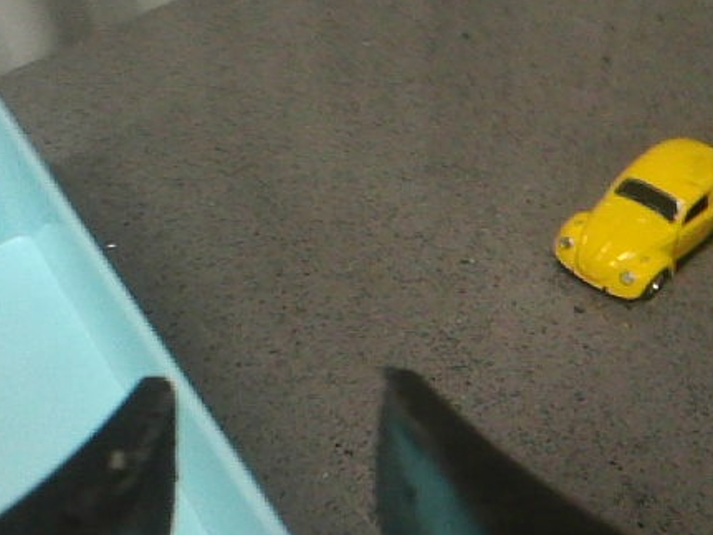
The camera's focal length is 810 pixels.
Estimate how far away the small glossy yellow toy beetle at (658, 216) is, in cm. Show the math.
Physical span ≈ 4.5 cm
Endpoints: (621, 175), (689, 251)
Span in pixels = √((689 − 621)² + (251 − 175)²) = 102 px
Depth = focal length × physical span / span in pixels = 810 × 4.5 / 102 = 35.7 cm
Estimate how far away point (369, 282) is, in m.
0.400
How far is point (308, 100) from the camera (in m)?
0.513
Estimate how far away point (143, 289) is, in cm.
41.5
